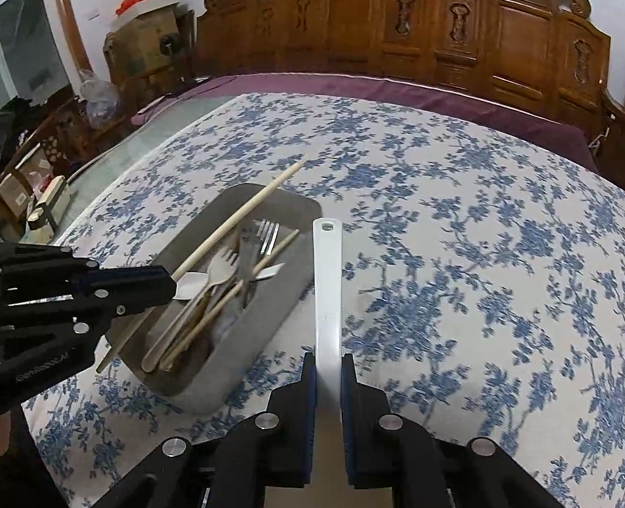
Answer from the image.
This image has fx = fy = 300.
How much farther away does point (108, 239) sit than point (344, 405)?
11.9 inches
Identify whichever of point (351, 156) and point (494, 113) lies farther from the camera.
Point (494, 113)
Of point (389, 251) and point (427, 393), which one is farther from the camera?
Point (389, 251)
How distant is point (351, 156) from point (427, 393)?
13.0 inches
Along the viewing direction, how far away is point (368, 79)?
40.4 inches
